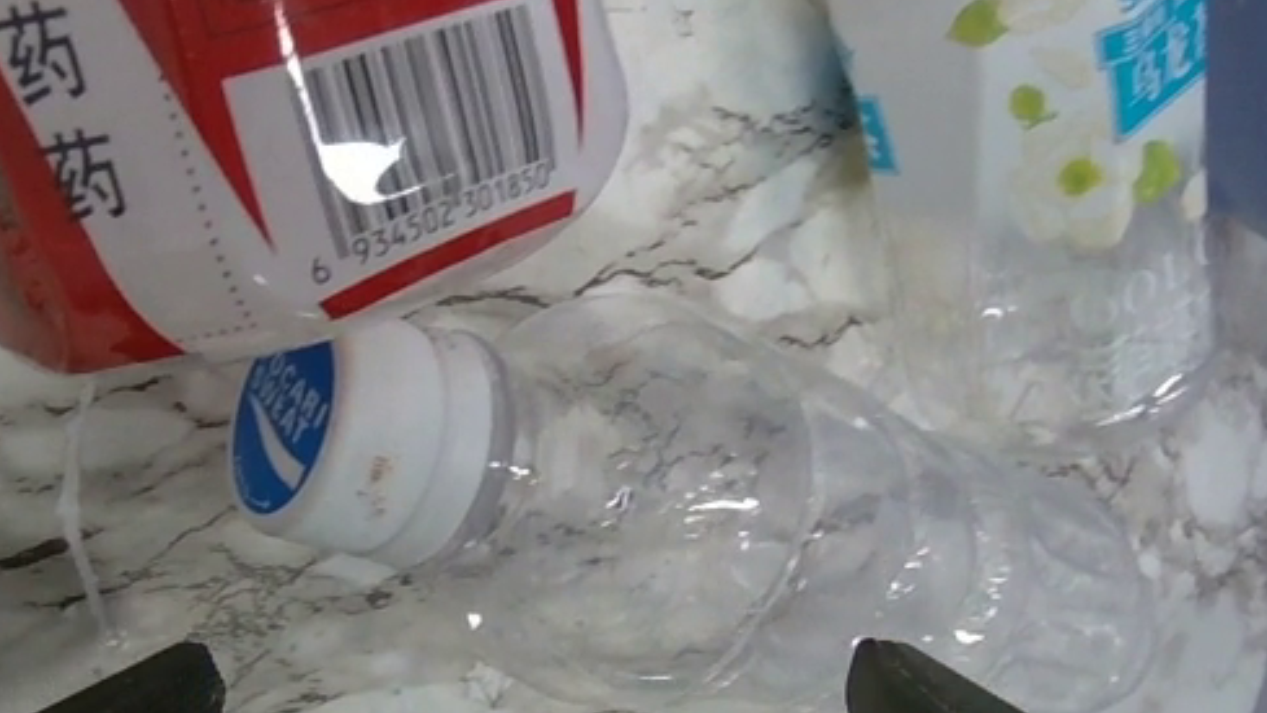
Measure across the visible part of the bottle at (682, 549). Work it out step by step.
Actual size ≈ 8.2 cm
Edge pixels: (611, 704), (776, 349)
Apparent size = √((776 - 611)² + (704 - 349)²) = 391 px
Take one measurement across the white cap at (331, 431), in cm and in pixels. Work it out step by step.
Actual size ≈ 3.2 cm
Edge pixels: (238, 414), (490, 462)
Apparent size = √((490 - 238)² + (462 - 414)²) = 257 px
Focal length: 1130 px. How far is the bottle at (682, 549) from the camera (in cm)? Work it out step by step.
Depth = focal length × actual size / apparent size = 1130 × 8.2 / 391 = 23.7 cm
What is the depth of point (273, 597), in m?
0.17
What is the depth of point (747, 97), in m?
0.21
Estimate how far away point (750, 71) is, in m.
0.21
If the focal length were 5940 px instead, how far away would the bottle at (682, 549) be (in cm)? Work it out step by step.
Depth = focal length × actual size / apparent size = 5940 × 8.2 / 391 = 124.6 cm
